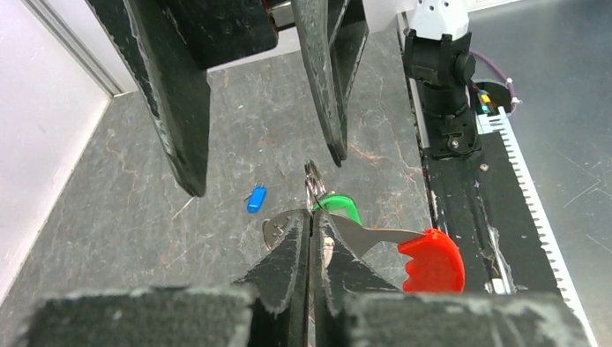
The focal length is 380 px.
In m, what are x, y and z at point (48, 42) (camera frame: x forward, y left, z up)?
(0.832, 0.560, 0.283)

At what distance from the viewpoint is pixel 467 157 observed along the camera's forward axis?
0.535m

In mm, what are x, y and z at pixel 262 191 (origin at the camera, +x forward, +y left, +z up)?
(610, 69, -28)

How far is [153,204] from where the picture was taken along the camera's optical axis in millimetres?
674

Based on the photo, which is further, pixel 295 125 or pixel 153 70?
pixel 295 125

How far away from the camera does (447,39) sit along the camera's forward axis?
463 millimetres

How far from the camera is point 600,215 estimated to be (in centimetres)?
43.2

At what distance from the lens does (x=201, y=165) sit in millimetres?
151

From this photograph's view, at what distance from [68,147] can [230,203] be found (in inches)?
18.37

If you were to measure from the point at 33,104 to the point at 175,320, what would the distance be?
0.938m

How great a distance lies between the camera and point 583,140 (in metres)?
0.495

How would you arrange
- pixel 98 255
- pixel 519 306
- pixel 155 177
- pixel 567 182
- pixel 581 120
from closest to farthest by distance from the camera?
pixel 519 306
pixel 567 182
pixel 581 120
pixel 98 255
pixel 155 177

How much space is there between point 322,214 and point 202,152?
0.056 meters

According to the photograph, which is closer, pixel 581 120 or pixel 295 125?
pixel 581 120

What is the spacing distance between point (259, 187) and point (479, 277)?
13.55 inches

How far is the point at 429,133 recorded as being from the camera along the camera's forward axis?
571 mm

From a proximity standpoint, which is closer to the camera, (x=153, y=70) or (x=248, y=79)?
(x=153, y=70)

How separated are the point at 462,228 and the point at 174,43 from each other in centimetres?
42.4

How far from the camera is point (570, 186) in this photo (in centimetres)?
46.3

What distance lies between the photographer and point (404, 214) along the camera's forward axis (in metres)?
0.513

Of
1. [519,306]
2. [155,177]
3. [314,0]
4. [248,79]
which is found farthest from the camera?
[248,79]

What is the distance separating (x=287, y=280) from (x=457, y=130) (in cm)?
52.8

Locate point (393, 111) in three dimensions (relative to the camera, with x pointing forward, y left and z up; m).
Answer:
(0.635, -0.147, 0.103)
